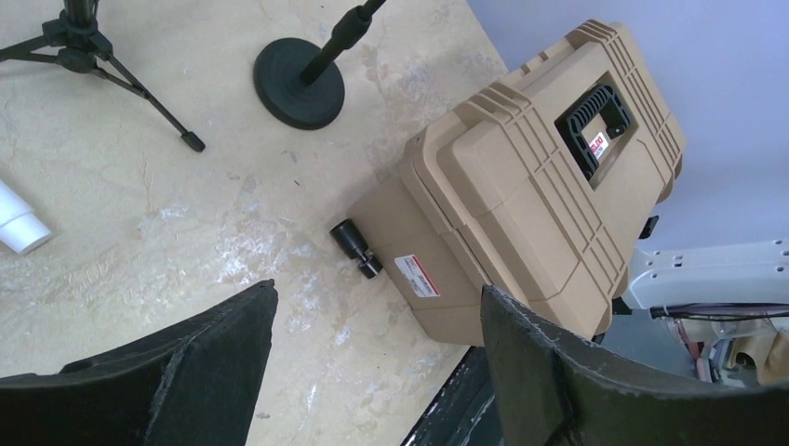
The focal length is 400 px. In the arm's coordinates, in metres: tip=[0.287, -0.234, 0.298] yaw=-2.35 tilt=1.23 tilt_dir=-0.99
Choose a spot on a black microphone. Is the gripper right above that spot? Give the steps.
Black microphone: at (77, 20)
Going straight down, the gripper lands at: (230, 333)
Error right in the image: about -0.154 m
Error up in the image: about 0.216 m
Image right, in the arm's axes = (cos(yaw), sin(yaw)) = (cos(-2.35), sin(-2.35)) = (-0.703, -0.711)
Image up, in the arm's axes = (-sin(yaw), cos(yaw)) = (0.711, -0.703)
Move = error right * image right + error up * image up = -0.154 * (-0.703, -0.711) + 0.216 * (0.711, -0.703) = (0.262, -0.042) m
New position = tip + move = (0.287, -0.234) + (0.262, -0.042) = (0.549, -0.276) m
Length of the move = sqrt(0.262^2 + (-0.042)^2) = 0.265 m
Lined up (within 0.02 m)? 0.265 >= 0.02, so no
